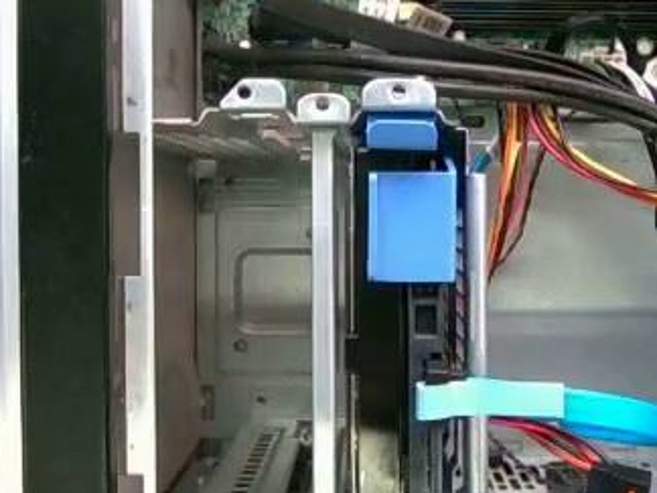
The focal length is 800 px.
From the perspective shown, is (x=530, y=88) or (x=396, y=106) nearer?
(x=396, y=106)

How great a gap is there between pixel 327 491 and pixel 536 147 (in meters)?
0.197

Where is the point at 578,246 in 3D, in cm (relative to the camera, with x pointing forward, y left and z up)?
(34.3, -11.0, 0.0)

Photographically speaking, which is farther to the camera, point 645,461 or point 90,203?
point 645,461

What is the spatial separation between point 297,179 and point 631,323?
0.159m

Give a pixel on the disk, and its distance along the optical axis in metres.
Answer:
(410, 331), 0.195 metres

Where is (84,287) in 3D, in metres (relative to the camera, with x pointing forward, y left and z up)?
(0.177, 0.052, -0.008)

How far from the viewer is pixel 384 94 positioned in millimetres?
187

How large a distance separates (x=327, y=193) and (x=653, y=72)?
181 millimetres

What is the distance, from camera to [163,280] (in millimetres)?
289

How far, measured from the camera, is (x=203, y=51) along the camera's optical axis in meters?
0.314

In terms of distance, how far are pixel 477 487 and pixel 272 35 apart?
17.9cm

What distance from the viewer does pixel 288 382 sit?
348 mm

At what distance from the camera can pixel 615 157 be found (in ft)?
1.106

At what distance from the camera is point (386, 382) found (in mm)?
197

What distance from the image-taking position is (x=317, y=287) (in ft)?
0.638

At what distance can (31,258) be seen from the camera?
0.177 metres
